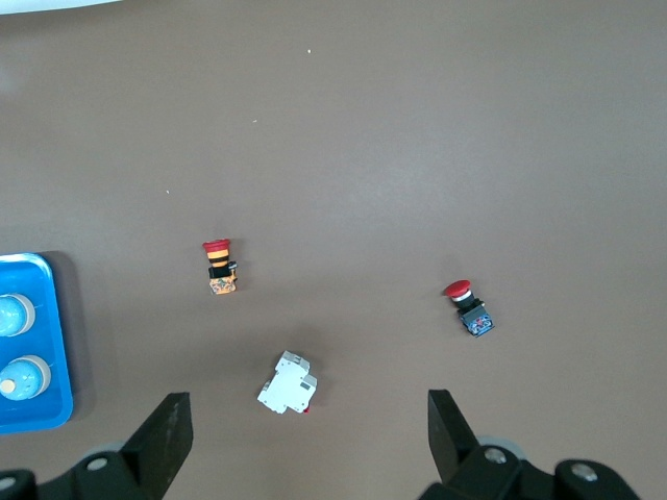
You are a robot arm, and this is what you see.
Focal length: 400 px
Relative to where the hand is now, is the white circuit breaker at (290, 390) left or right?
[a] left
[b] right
a
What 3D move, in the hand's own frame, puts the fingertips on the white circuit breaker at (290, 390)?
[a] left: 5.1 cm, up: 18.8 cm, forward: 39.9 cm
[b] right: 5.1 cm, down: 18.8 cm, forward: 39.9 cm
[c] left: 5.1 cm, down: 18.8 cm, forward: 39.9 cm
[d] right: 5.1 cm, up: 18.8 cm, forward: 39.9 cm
c
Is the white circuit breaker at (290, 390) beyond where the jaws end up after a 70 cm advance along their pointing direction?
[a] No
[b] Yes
a
